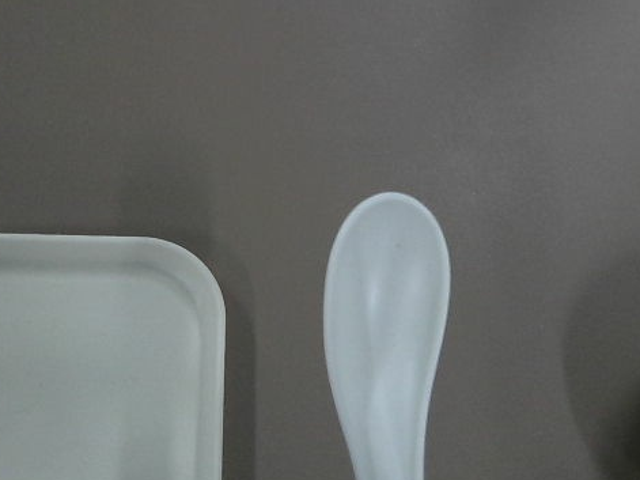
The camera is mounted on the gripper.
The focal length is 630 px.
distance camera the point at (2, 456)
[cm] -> Roughly 23.9 centimetres.
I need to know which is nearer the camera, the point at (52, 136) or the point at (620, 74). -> The point at (52, 136).
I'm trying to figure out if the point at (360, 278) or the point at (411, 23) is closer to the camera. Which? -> The point at (360, 278).
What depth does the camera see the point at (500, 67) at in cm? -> Roughly 33.9 centimetres.
